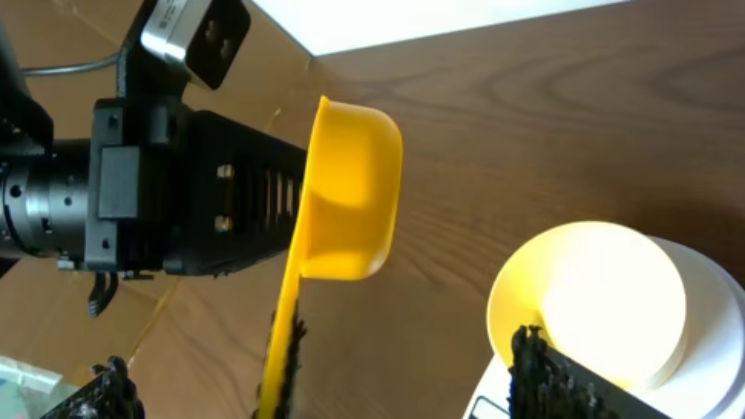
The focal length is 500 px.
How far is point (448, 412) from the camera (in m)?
0.43
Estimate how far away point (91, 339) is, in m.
0.96
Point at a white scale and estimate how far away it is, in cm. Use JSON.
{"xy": [707, 393], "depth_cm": 28.0}
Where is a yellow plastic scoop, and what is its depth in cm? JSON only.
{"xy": [350, 194], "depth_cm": 14.8}
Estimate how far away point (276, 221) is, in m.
0.20
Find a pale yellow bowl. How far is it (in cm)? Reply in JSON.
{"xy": [589, 283], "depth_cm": 34.9}
